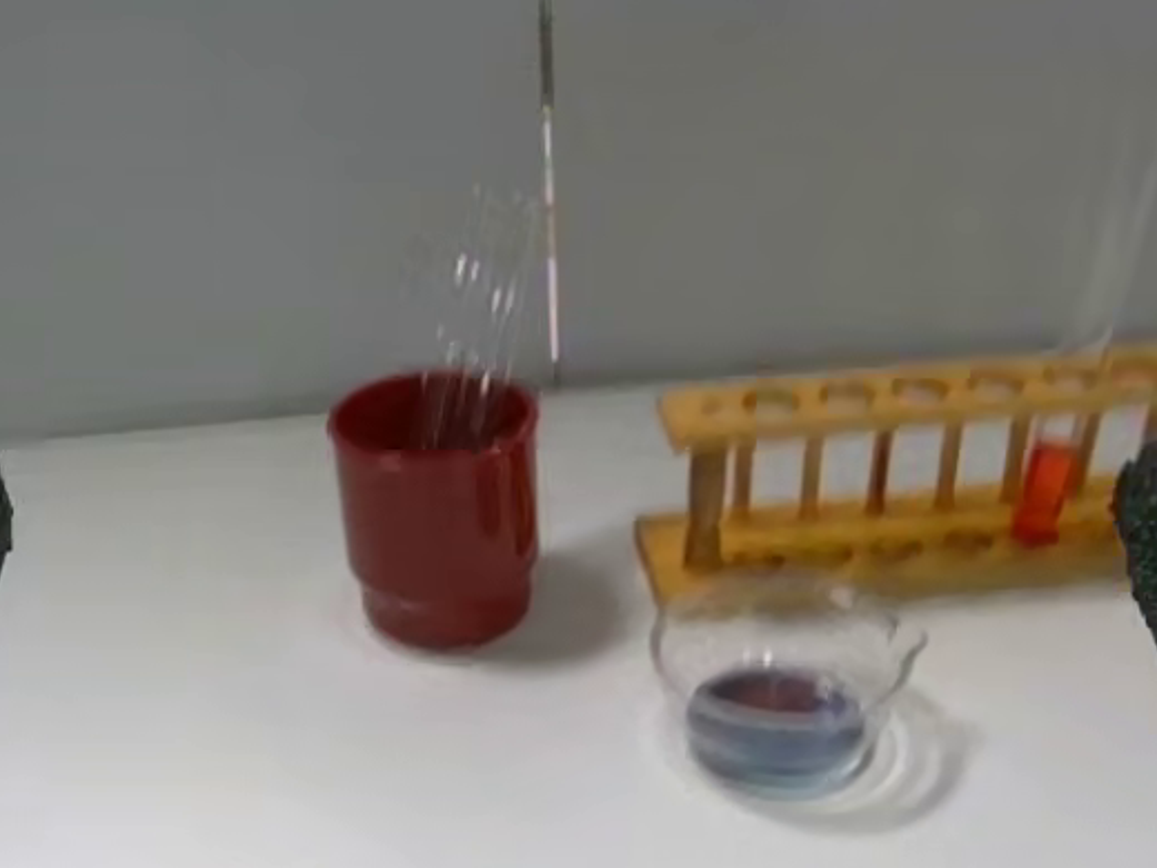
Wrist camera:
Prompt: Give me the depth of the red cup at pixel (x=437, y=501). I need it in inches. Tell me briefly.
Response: Its depth is about 20.9 inches.

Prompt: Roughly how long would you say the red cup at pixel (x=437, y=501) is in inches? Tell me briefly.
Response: My estimate is 4.4 inches.

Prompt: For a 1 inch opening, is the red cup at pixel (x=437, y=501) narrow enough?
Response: no

